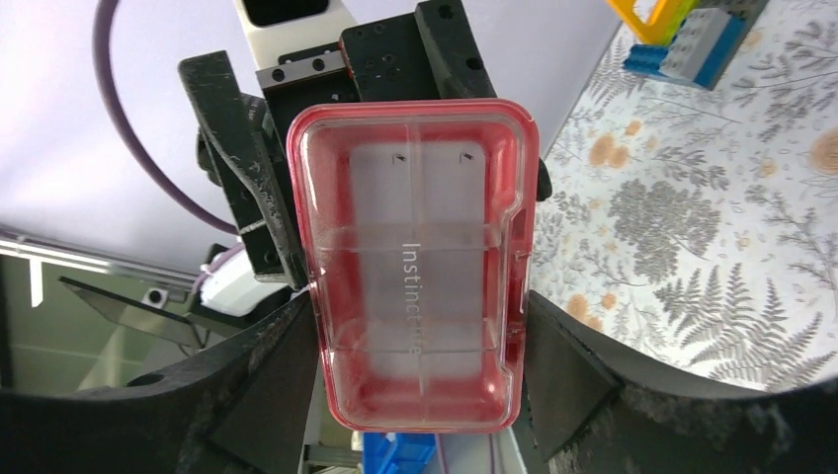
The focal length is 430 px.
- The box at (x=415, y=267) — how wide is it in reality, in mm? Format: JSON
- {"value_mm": 64}
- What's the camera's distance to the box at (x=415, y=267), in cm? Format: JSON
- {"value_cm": 12.6}
